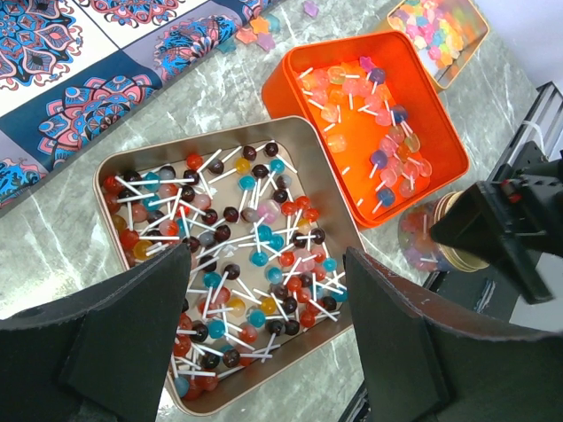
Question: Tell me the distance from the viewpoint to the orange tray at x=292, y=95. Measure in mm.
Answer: 316 millimetres.

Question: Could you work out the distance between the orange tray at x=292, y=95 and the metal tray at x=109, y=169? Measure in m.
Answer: 0.17 metres.

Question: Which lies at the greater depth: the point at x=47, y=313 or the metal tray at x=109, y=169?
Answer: The metal tray at x=109, y=169.

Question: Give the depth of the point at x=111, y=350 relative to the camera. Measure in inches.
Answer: 3 inches.

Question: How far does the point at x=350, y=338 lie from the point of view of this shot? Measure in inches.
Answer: 13 inches.

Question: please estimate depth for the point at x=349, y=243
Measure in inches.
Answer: 12 inches.

